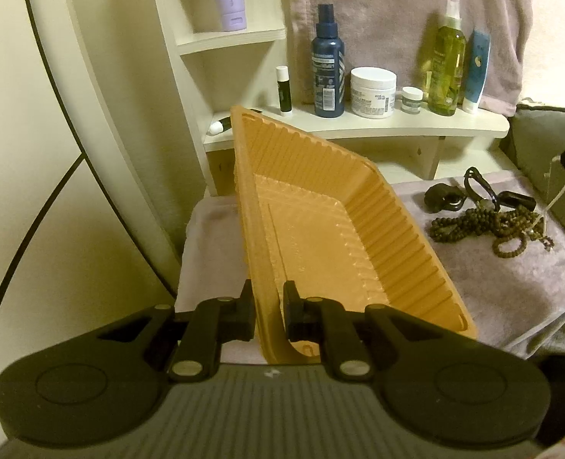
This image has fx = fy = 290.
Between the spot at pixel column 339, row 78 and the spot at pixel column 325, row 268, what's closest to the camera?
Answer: spot at pixel column 325, row 268
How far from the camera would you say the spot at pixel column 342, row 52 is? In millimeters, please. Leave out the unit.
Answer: 300
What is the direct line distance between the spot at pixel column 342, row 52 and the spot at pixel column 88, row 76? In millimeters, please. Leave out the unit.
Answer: 351
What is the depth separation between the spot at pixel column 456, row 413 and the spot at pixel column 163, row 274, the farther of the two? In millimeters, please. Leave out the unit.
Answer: 610
